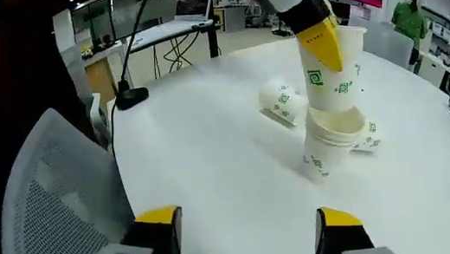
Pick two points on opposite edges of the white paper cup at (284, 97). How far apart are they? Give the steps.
Physical span: about 5.9 cm
Edge pixels: (274, 113), (292, 88)
Span in the image = sqrt((292 - 274)^2 + (113 - 88)^2) = 31 px
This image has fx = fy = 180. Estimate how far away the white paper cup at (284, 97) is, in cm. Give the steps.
Depth = focal length * physical span / span in the image = 180 * 5.9 / 31 = 34.3 cm
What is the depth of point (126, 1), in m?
3.575
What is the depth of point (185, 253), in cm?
16.5
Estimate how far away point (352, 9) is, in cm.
210.7
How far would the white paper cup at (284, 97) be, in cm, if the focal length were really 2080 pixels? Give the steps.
Depth = focal length * physical span / span in the image = 2080 * 5.9 / 31 = 395.9 cm
